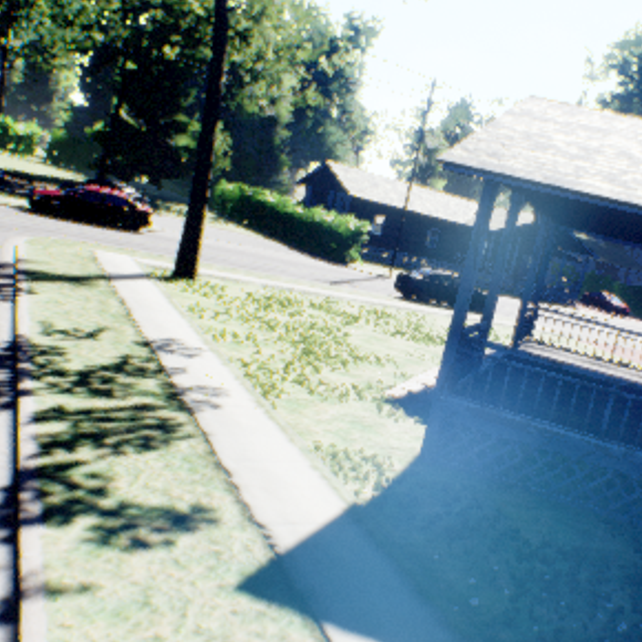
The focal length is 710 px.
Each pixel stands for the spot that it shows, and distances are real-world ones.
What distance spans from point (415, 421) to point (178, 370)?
4.20 meters

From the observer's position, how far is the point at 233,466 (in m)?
9.16

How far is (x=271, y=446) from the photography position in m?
10.1

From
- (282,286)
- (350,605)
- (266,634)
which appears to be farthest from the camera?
(282,286)

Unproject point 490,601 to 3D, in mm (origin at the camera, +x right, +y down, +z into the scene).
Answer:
(1726, 2847, 6955)

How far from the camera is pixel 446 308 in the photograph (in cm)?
3201

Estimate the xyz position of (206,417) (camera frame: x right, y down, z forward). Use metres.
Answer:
(-1.54, 1.40, 10.84)

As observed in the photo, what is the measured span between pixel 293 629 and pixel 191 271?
19406mm

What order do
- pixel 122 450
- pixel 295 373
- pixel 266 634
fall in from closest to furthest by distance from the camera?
pixel 266 634, pixel 122 450, pixel 295 373

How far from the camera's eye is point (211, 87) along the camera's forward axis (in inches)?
923

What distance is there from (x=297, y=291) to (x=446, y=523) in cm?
1907

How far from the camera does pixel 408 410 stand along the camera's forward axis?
13645 millimetres

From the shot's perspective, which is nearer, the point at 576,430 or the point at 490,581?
the point at 490,581

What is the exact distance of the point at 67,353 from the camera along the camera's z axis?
12825 mm

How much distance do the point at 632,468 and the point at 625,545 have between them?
49.5 inches

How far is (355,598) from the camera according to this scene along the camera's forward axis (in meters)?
6.49

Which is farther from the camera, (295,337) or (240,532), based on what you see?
(295,337)

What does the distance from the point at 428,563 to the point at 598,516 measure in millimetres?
3613

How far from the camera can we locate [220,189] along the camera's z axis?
74.5 meters

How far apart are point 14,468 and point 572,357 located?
14.3 metres

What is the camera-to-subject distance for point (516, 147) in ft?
35.4

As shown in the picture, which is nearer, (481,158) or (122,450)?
(122,450)

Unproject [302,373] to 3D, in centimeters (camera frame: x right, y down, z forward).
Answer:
(-27, 106, 1470)
